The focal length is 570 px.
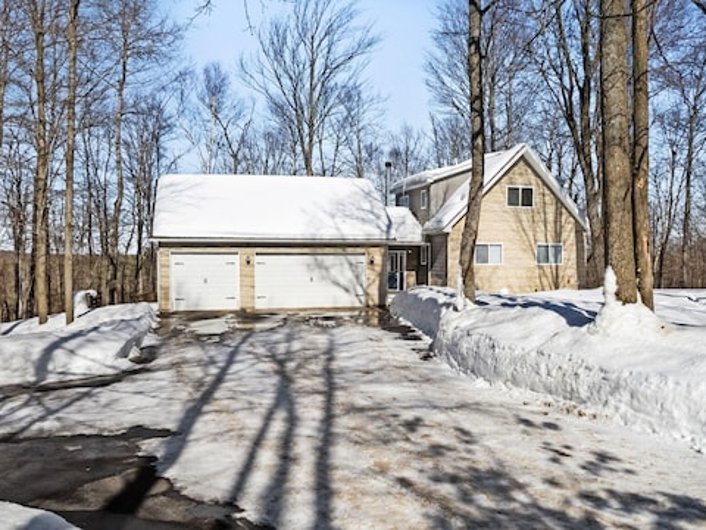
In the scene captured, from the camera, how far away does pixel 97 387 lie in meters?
8.66

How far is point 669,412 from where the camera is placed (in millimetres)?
5640

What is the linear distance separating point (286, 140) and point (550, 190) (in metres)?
19.6

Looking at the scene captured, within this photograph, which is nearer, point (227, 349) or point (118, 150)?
point (227, 349)

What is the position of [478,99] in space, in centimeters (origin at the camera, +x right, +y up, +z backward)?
(276, 363, -1240)

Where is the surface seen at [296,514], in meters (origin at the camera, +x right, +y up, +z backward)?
(-0.40, -1.79, -4.12)

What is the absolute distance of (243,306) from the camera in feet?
63.5

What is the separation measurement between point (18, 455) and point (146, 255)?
29.8 meters

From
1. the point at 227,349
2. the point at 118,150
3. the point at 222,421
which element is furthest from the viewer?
the point at 118,150

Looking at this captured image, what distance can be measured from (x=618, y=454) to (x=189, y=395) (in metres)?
5.56

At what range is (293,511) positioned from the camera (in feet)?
13.7

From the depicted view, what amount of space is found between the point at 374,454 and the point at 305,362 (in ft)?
16.8

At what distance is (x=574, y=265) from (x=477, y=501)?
74.0 feet

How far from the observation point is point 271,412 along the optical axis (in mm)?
7033

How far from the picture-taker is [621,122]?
807 centimetres

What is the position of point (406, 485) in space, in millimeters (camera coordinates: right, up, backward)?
(441, -1795, -4639)

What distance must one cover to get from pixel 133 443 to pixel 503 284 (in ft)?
65.1

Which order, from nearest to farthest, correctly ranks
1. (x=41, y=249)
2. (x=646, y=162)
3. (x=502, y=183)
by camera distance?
(x=646, y=162), (x=41, y=249), (x=502, y=183)

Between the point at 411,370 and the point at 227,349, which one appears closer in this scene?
the point at 411,370

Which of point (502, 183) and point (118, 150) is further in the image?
point (118, 150)

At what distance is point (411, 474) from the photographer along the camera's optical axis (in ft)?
15.9

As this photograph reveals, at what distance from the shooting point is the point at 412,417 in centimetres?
673

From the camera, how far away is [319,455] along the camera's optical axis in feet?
17.7
